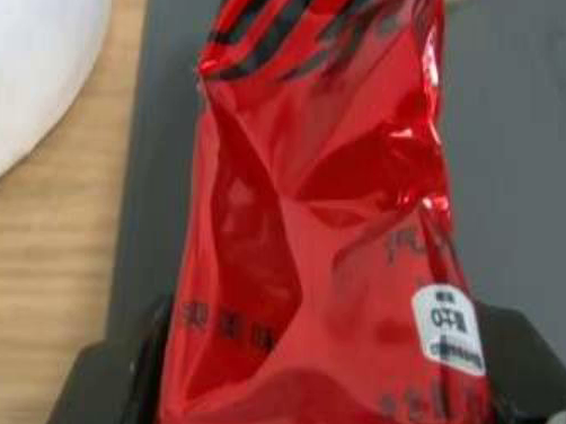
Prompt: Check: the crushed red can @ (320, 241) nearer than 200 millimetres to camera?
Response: yep

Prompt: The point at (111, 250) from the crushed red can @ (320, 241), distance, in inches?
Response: Straight-line distance, the point at (111, 250) to the crushed red can @ (320, 241): 3.1 inches.

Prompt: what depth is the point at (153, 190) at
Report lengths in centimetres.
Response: In this image, the depth of the point at (153, 190) is roughly 16.7 centimetres.

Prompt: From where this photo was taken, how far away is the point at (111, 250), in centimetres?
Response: The depth of the point at (111, 250) is 15.3 centimetres.

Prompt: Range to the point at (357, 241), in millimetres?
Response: Along the camera's viewing axis, the point at (357, 241) is 99 millimetres out.

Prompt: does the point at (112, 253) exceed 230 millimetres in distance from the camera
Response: nope

